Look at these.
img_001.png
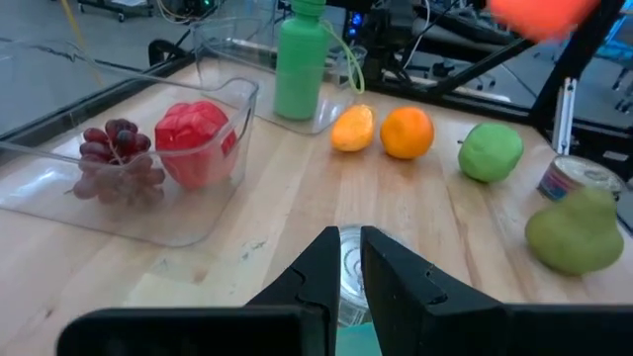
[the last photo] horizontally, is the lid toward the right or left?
Right.
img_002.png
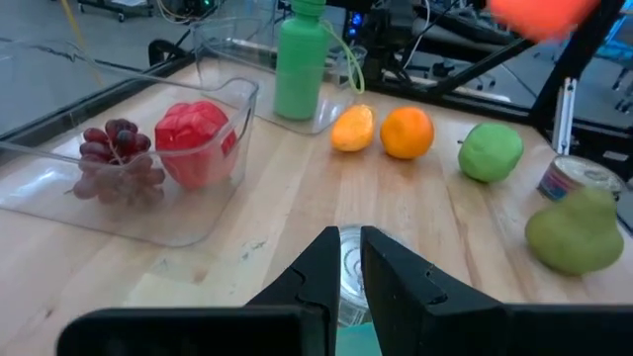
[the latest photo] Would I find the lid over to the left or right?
Right.
